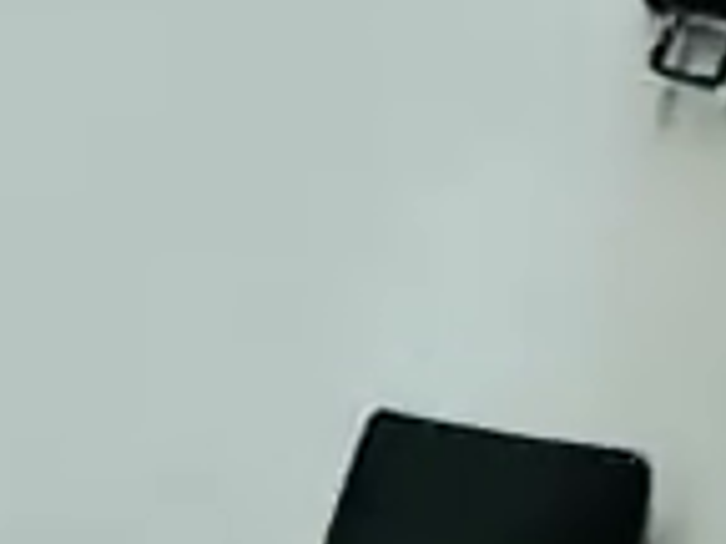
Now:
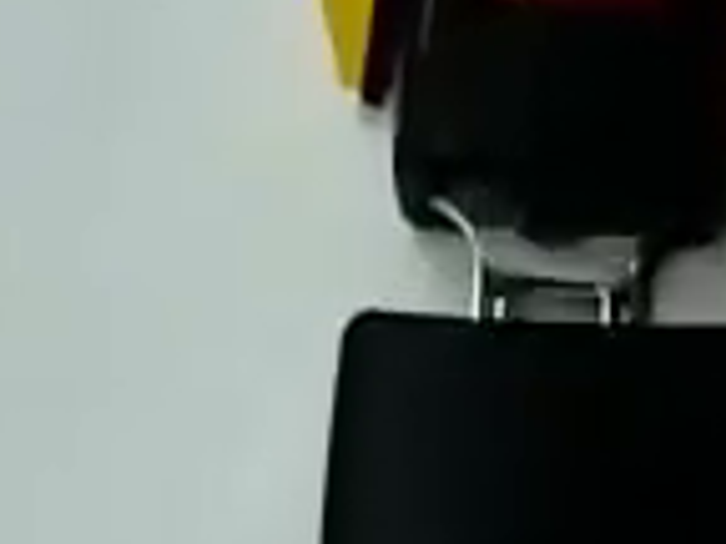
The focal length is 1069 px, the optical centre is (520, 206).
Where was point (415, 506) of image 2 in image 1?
[411, 509]
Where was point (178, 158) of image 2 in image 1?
[341, 273]
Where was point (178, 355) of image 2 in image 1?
[303, 407]
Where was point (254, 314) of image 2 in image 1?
[364, 392]
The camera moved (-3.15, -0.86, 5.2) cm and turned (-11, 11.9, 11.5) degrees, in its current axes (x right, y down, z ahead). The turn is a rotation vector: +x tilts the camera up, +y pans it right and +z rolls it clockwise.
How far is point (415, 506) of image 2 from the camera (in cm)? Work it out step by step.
Same point in image 1: (411, 509)
Lens distortion: too large to triangulate
Estimated depth ≈ 10.3 cm
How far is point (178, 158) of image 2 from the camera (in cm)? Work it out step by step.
Same point in image 1: (341, 273)
Lens distortion: too large to triangulate
Estimated depth ≈ 17.1 cm
